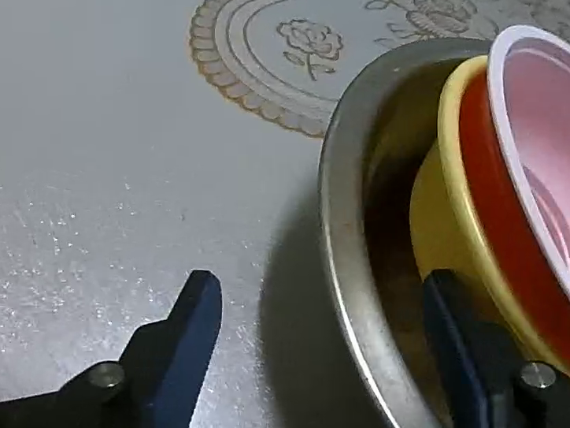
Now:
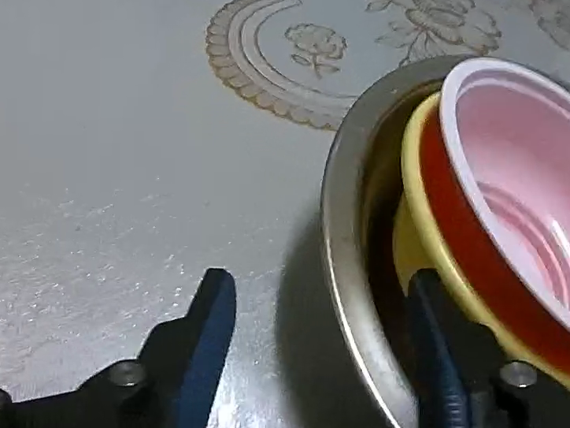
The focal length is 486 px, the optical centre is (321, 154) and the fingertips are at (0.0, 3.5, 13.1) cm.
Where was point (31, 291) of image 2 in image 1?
[0, 291]
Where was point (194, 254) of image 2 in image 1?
[176, 255]
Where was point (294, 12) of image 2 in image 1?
[288, 6]
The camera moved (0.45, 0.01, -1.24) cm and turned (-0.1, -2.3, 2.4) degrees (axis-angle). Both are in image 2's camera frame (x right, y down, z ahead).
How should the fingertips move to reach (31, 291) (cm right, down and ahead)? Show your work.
Same point in image 1: (0, 291)
Lens distortion: too large to triangulate
Depth by eye ≈ 12.8 cm
Right of the camera ≈ -9.1 cm
Down from the camera ≈ 4.3 cm
Offset = (right, down, depth) - fingertips = (-9.1, 4.3, 12.8) - (0.0, 3.5, 13.1) = (-9.1, 0.8, -0.3) cm
Between the fingers? no
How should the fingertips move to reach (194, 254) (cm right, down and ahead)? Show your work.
Same point in image 1: (176, 255)
Lens distortion: small
Without the rotation = (176, 255) rotated by (0.1, 2.3, -2.4) degrees = (201, 259)
Shift in x = 201 - 194 = 7 px, too small to triangulate
Depth by eye ≈ 15.5 cm
Right of the camera ≈ -4.2 cm
Down from the camera ≈ 3.3 cm
Offset = (right, down, depth) - fingertips = (-4.2, 3.3, 15.5) - (0.0, 3.5, 13.1) = (-4.2, -0.2, 2.4) cm
Between the fingers? no
